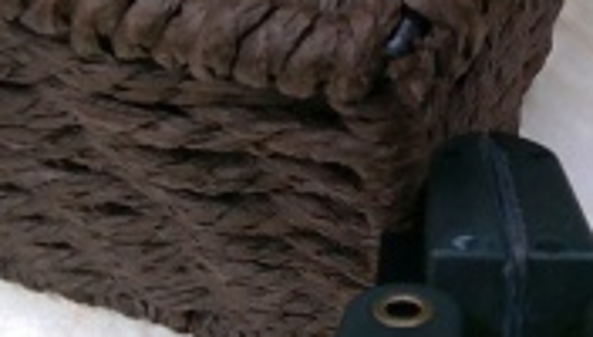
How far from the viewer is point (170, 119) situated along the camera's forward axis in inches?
4.37

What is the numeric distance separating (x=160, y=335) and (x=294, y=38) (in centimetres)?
12.6

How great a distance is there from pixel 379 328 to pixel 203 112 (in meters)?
0.05

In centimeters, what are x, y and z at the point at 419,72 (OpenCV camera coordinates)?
(1.3, -1.0, 7.5)

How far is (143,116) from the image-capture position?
113 mm

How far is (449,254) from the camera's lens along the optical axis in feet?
0.25

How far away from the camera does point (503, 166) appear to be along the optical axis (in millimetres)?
93

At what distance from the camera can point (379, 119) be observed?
7.7cm

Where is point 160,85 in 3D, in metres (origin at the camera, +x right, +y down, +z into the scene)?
(-0.018, -0.012, 0.106)

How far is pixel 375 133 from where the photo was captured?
79mm

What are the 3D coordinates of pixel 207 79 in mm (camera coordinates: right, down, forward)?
(-11, -12, 96)

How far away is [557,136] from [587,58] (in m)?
0.03

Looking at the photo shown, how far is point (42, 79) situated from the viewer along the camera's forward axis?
0.383ft

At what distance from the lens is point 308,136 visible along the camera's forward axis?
0.271 ft

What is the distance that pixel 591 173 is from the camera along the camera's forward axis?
7.40 inches

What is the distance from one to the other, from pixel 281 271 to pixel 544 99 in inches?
4.41
